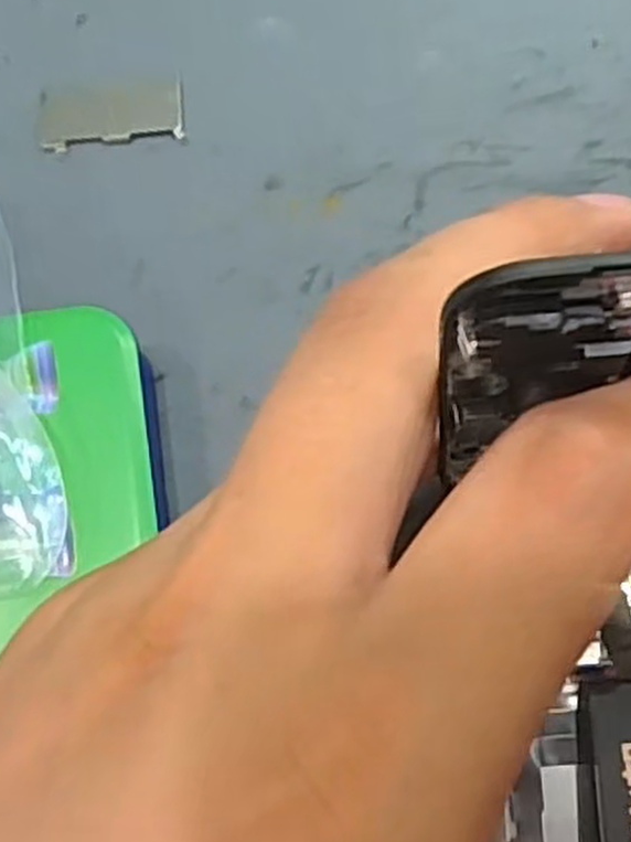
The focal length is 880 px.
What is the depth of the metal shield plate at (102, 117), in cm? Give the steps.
Endpoints: (36, 124), (184, 109)
True size ~ 3.0 cm
Size in the image = sqrt((184 - 36)**2 + (124 - 109)**2) = 149 px
Distance = focal length * true size / size in the image = 880 * 3.0 / 149 = 17.7 cm
